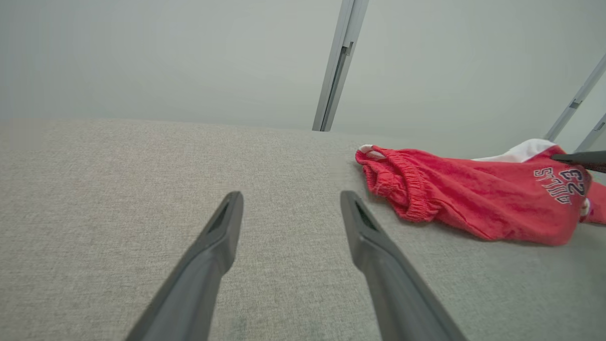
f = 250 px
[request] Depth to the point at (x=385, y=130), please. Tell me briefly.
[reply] About 0.844 m from the camera.
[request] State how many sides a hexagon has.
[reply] Six sides
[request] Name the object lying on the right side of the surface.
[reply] It is a red piece of clothing with white parts and printed lettering.
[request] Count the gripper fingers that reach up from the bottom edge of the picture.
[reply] There are two gripper fingers reaching up from the bottom edge.
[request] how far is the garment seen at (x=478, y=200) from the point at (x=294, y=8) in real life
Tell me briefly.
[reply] 0.570 m or so.
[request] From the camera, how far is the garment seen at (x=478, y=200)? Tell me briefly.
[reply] It's 0.263 m away.
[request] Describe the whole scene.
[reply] A red garment with white parts and printed lettering lies bunched up on the right of a pale grey, fabric-like surface. Two dark gripper fingers point into the view from the bottom, and another dark tool tip reaches in at the right edge. Behind the surface are plain pale panels with metal-looking posts.
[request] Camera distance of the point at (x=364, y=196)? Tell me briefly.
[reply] It's 0.282 m away.
